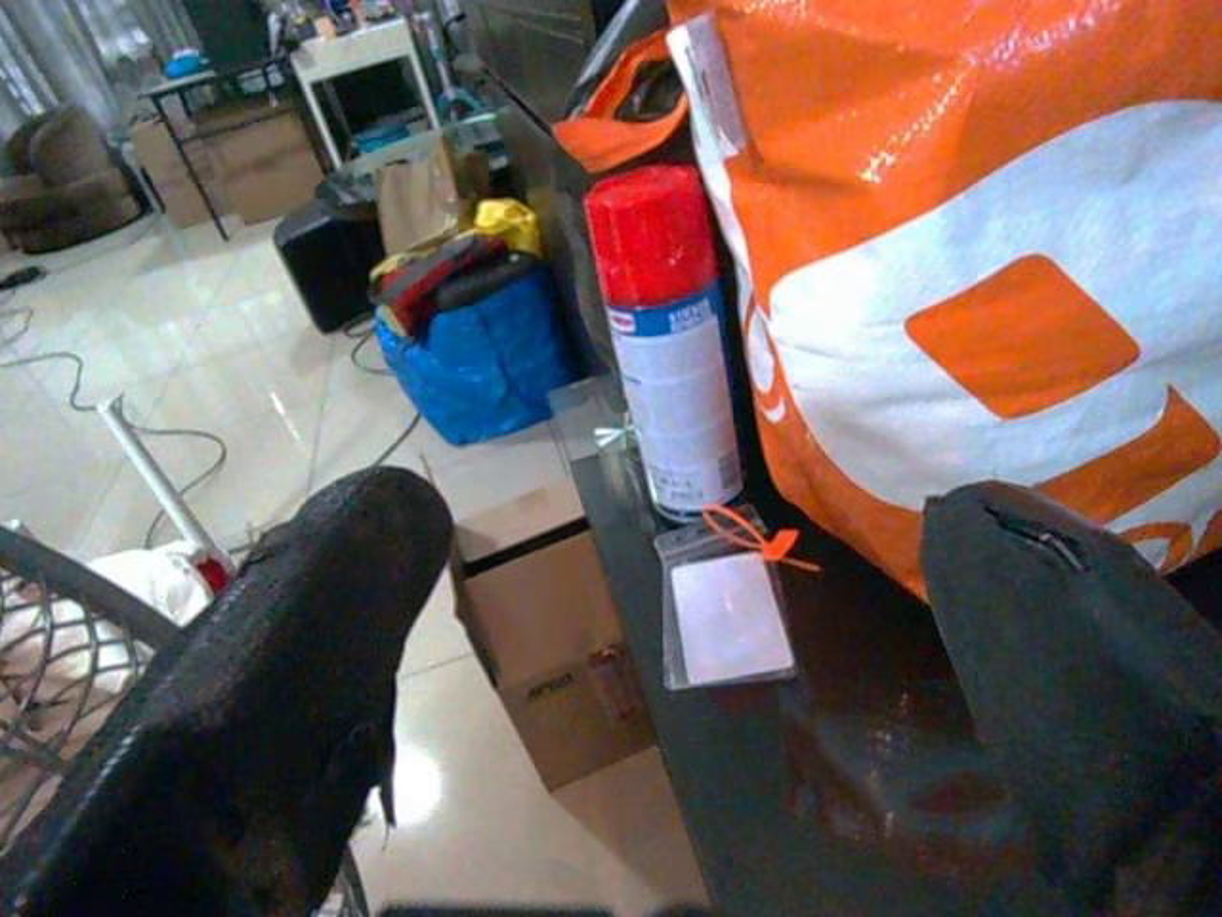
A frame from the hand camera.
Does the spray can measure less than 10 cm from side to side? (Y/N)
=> Y.
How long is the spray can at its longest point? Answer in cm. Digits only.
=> 18.7
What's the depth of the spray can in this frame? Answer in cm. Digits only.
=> 35.1
